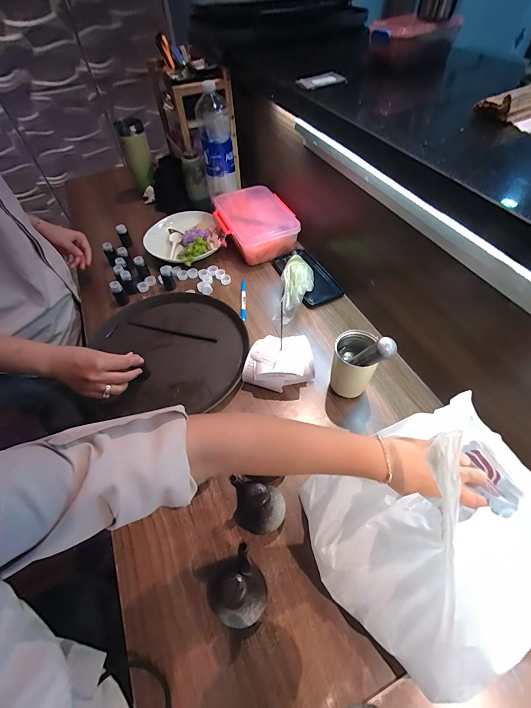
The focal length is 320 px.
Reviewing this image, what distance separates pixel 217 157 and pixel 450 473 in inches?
36.39

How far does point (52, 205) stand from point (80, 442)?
2.19 m

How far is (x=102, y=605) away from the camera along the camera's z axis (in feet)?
1.40

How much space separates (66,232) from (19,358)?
0.40 meters

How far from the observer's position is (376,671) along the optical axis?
0.38 m

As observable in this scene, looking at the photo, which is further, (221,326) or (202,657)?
(221,326)

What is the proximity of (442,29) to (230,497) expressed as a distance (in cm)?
95.5

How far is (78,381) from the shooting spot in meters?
0.52

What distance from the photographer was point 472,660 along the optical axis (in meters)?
0.30

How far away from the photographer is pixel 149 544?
0.46m

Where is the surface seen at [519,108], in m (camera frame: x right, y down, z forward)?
(0.365, -0.352, 0.455)

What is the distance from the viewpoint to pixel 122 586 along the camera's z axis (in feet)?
1.44

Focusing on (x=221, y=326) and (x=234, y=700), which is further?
(x=221, y=326)

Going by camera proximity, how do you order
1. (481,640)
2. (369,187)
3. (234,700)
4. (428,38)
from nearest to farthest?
(481,640) → (234,700) → (369,187) → (428,38)

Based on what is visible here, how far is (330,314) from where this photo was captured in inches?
28.85

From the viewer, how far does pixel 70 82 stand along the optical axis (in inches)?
62.55

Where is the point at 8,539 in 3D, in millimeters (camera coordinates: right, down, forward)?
(-150, 109, 185)

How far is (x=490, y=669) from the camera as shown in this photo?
1.005ft

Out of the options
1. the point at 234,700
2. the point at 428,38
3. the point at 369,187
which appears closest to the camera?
the point at 234,700

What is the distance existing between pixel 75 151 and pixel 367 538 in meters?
2.29

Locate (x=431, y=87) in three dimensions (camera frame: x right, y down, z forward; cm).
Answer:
(37.0, -59.2, 70.5)

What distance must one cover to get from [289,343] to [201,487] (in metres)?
0.30

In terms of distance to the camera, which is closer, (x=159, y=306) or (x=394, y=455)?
(x=394, y=455)
